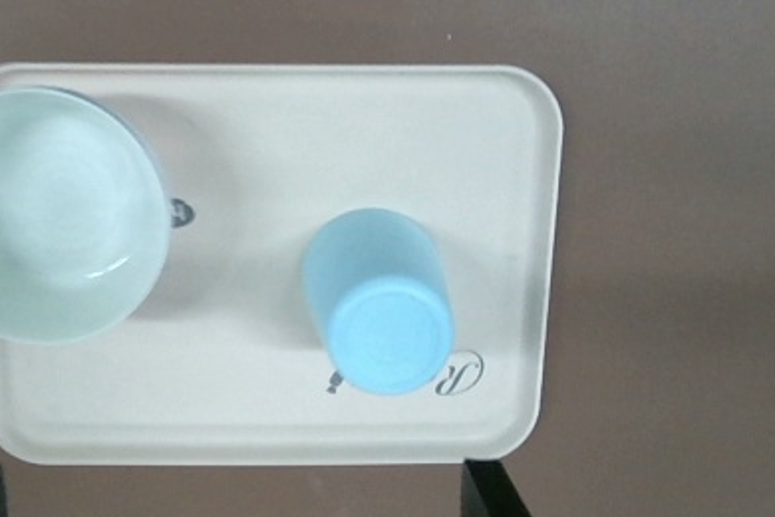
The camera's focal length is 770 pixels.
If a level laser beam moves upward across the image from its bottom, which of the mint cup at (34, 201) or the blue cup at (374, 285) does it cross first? the blue cup
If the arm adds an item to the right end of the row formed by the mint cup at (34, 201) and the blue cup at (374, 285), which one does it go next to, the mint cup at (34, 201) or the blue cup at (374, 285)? the blue cup
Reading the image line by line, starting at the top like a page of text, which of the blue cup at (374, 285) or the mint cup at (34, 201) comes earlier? the mint cup
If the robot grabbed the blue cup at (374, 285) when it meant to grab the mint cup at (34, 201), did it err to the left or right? right
